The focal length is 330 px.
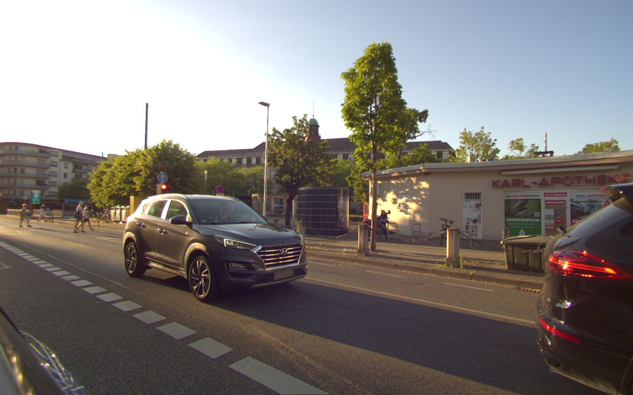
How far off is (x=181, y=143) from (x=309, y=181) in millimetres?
14661

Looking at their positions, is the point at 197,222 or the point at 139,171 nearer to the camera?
the point at 197,222

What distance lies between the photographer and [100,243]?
1312cm

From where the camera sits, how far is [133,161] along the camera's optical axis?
102 ft

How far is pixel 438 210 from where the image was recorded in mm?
18145

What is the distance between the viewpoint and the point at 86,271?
23.8 ft

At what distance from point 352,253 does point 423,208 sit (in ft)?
29.6

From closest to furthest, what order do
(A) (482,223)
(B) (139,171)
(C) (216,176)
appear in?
(A) (482,223)
(B) (139,171)
(C) (216,176)

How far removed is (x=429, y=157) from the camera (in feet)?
94.4

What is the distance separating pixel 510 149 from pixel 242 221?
136 ft

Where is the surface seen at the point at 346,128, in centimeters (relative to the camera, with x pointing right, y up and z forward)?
(117, 220, 1094)

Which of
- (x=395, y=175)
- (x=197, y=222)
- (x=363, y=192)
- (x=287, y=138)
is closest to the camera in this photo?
(x=197, y=222)

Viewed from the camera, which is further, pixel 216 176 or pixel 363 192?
pixel 216 176

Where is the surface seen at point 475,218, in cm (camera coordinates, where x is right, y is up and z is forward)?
(865, -115, 1741)

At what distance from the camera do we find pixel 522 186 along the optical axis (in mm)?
16371

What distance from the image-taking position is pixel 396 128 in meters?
11.8

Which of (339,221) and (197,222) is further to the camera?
(339,221)

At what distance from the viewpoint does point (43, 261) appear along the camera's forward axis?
8591mm

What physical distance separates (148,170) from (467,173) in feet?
80.1

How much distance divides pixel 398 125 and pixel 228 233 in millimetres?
8686

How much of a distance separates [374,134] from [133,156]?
1099 inches

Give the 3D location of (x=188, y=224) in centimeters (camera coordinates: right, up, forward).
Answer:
(-205, -46, 547)

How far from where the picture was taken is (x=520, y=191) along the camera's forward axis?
16484mm
